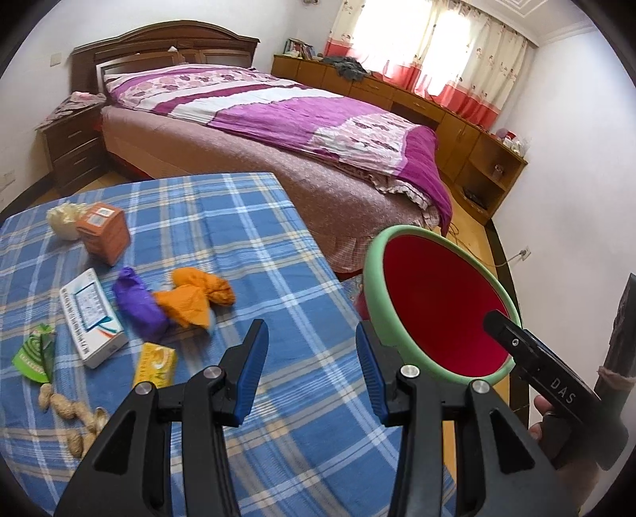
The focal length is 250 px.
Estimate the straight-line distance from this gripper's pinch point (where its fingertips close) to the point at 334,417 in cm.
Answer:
9.8

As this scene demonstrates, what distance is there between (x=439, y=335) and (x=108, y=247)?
52.2 cm

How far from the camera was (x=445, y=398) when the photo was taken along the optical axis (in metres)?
0.07

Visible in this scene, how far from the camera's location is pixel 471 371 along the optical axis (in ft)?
0.90

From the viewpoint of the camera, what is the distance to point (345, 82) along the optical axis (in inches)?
92.58

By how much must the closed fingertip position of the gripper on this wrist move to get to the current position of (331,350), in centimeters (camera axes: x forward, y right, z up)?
(8.1, 1.5, -4.4)

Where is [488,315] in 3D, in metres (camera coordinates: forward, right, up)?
(0.147, 0.130, -0.039)

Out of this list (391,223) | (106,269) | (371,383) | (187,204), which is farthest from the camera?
(391,223)

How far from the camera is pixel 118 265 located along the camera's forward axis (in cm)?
20.2

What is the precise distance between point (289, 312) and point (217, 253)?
0.10m

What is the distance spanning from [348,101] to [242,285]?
189.8 centimetres

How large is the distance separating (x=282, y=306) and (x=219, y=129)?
0.81m

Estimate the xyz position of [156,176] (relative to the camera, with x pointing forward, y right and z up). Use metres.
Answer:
(0.927, -0.751, 0.409)

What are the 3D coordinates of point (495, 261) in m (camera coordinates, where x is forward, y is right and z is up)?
(1.556, 1.433, 0.016)

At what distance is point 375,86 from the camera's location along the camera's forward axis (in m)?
2.27

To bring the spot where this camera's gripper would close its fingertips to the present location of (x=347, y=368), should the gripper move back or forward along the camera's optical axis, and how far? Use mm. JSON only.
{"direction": "forward", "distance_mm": 72}

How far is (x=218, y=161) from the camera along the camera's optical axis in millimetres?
734

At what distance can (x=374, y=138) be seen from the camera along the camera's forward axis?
92.3 cm

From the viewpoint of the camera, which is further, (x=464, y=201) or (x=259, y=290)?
(x=464, y=201)

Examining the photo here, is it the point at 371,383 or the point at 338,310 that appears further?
the point at 338,310

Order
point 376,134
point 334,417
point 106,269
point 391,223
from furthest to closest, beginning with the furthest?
point 376,134 → point 391,223 → point 106,269 → point 334,417

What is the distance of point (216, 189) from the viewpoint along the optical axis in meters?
0.33

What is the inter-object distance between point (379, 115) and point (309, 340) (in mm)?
1681

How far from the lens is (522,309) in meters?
1.03

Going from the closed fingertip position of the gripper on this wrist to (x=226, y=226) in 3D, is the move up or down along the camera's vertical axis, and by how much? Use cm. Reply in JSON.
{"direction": "up", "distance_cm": 7.9}

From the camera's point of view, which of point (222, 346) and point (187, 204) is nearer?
point (222, 346)

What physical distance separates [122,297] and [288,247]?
19.2 centimetres
